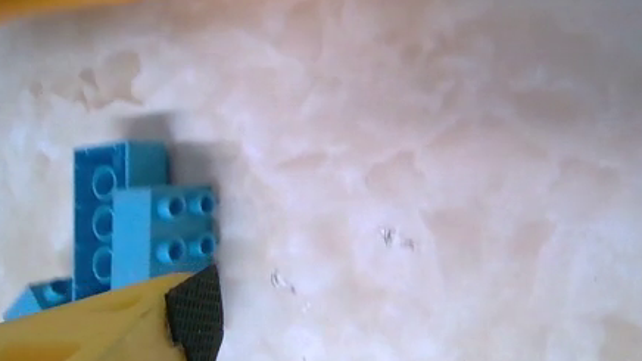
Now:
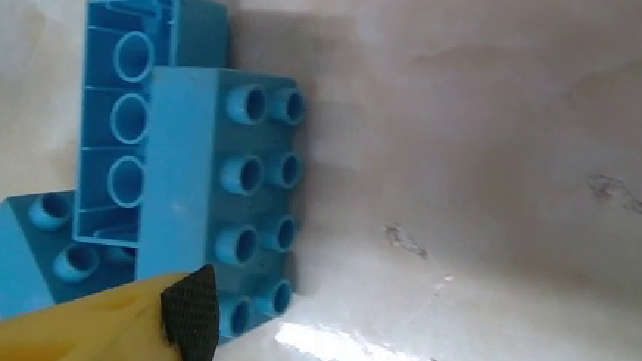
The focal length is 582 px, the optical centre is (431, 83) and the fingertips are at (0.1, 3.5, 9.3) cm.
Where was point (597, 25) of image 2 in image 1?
[376, 133]
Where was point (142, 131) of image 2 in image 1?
[110, 230]
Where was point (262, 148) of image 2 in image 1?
[185, 232]
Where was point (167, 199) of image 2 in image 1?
[125, 271]
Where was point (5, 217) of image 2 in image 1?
[27, 297]
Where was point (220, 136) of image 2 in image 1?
[154, 228]
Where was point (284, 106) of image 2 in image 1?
[199, 205]
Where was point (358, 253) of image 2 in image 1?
[255, 295]
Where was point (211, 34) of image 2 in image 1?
[154, 161]
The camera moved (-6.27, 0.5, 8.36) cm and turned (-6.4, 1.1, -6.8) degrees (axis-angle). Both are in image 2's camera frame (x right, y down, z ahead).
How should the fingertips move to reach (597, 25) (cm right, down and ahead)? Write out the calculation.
Same point in image 1: (376, 133)
Lens distortion: small
Corrected for the turn = (376, 133) rotated by (6.4, -1.1, 6.8) degrees = (363, 61)
Disparity in x = 363 - 597 = -234 px
Pixels from centre = 363 - 431 = -68 px
Depth = (focal length × move right - pixels from centre × move ahead) / disparity = (582 × (-6.27) - (-68) × 8.36) / (-234) = (-3649.14 - (-568.48)) / (-234) = -3080.66 / (-234) = 13.2 cm
Right of the camera = (x - centre x) × depth / focal length = (597 - 431) × 13.2 / 582 = 3.8 cm
Down from the camera = (y - centre y) × depth / focal length = (25 - 83) × 13.2 / 582 = -1.3 cm
Offset = (right, down, depth) - fingertips = (3.8, -1.3, 13.2) - (0.1, 3.5, 9.3) = (3.7, -4.8, 3.9) cm
Is that point where the fingertips would close? no
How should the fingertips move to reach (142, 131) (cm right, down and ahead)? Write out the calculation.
Same point in image 1: (110, 230)
Lens distortion: too large to triangulate
Estimated depth ≈ 15.0 cm
Right of the camera = (x - centre x) × depth / focal length = (142 - 431) × 15.0 / 582 = -7.4 cm
Down from the camera = (y - centre y) × depth / focal length = (131 - 83) × 15.0 / 582 = 1.2 cm
Offset = (right, down, depth) - fingertips = (-7.4, 1.2, 15.0) - (0.1, 3.5, 9.3) = (-7.5, -2.3, 5.7) cm
Is that point where the fingertips would close? no
